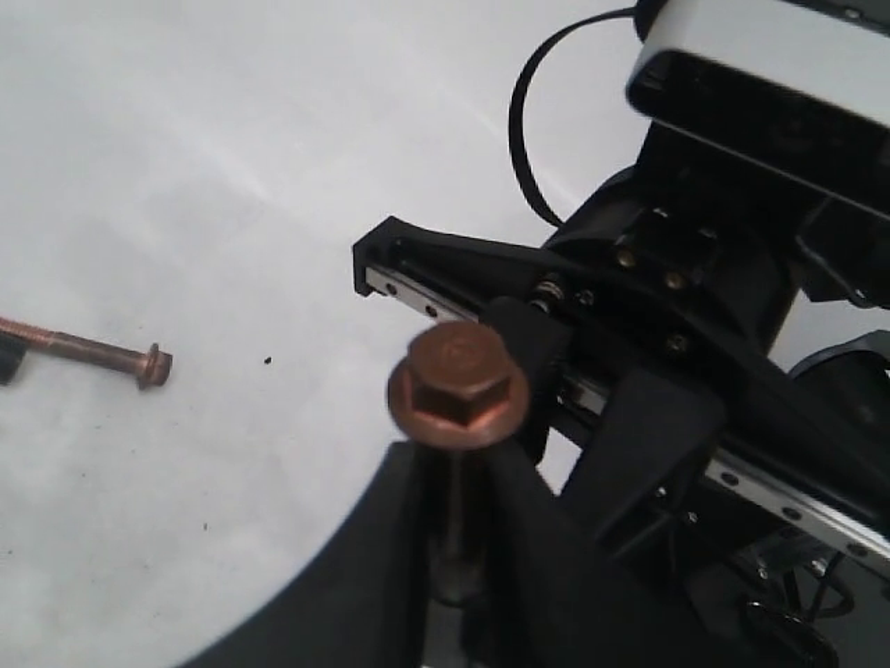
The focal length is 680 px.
Can you estimate how wide the copper-coloured bolt at 459,390 actually is in cm? A rough figure will do.
2 centimetres
